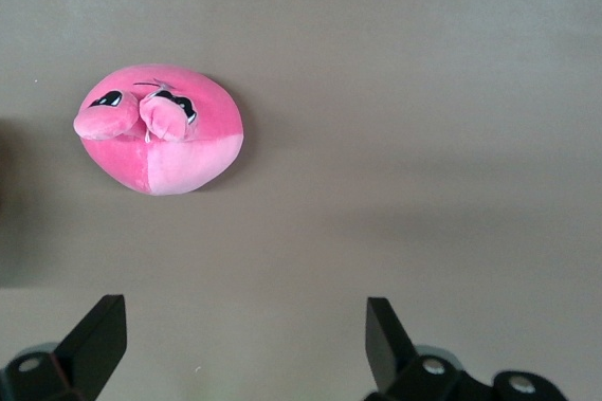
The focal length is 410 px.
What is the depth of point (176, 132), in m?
0.372
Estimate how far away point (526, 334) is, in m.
0.631
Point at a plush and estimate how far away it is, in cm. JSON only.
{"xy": [159, 125], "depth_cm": 36.9}
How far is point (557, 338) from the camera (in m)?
0.633
